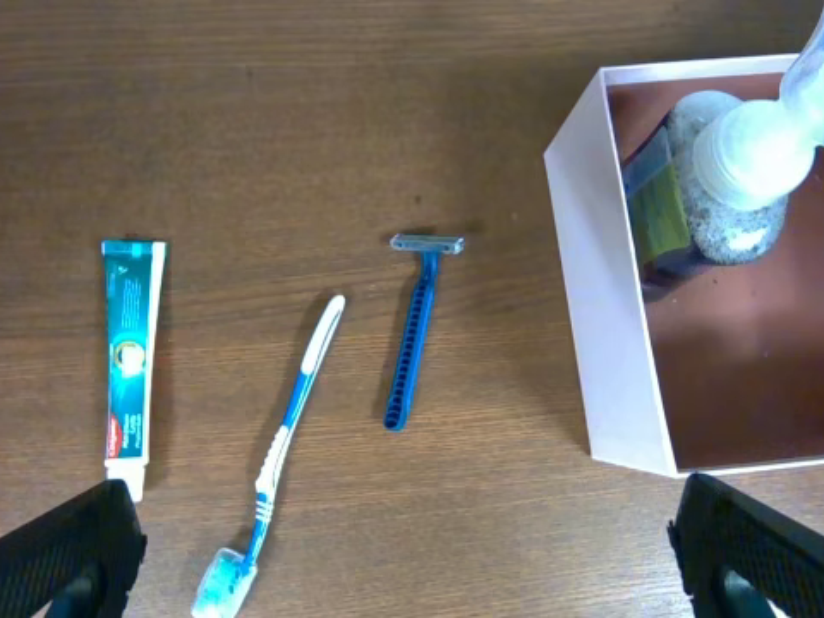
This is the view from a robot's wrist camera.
Q1. For this frame, decide whether the end effector is aligned with the blue razor at pixel (431, 246) to within 1 inch.
A) No
B) Yes
A1. A

Q2. what's the forward distance to the toothbrush at pixel (232, 569) from the fingertips along the approach axis
A) 5.1 inches
B) 8.2 inches
C) 13.1 inches
D) 3.2 inches
A2. A

Q3. What is the fingertip distance to the toothpaste tube?
A) 6.3 inches
B) 11.1 inches
C) 3.6 inches
D) 19.5 inches
A3. B

